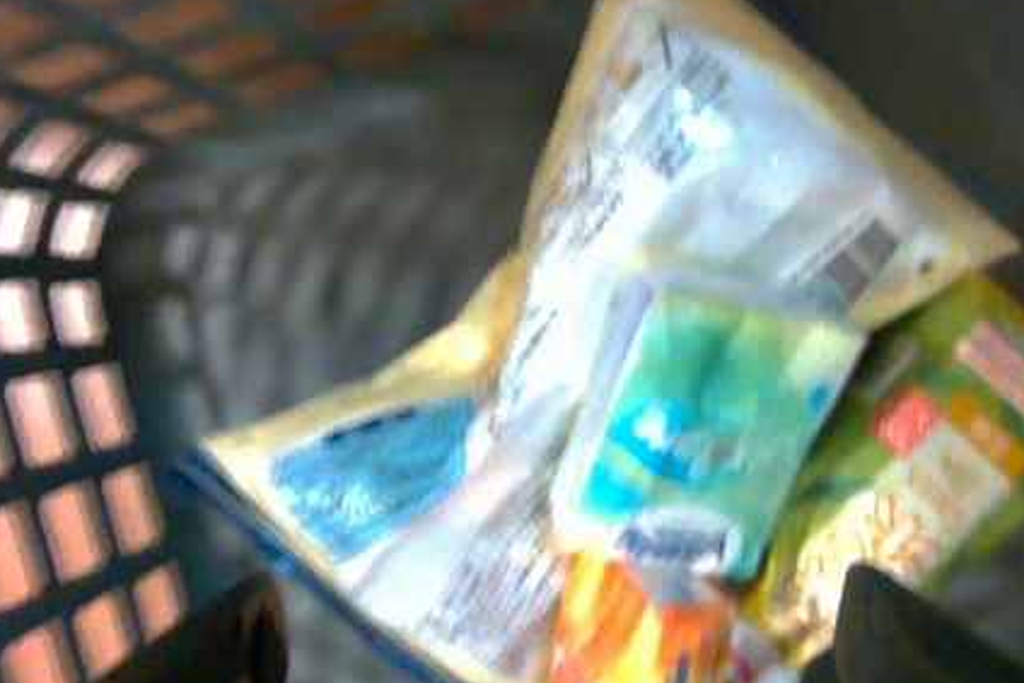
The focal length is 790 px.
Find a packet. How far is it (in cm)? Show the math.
Pixel: (723, 365)
Edge pixels: (655, 562), (750, 294)
Span in the image = sqrt((750 - 655)^2 + (562 - 294)^2) = 284 px
Actual span ≈ 7.3 cm
Depth = focal length * actual span / span in the image = 790 * 7.3 / 284 = 20.3 cm
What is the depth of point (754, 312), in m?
0.19
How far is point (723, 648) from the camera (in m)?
0.20
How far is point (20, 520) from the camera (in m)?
0.23
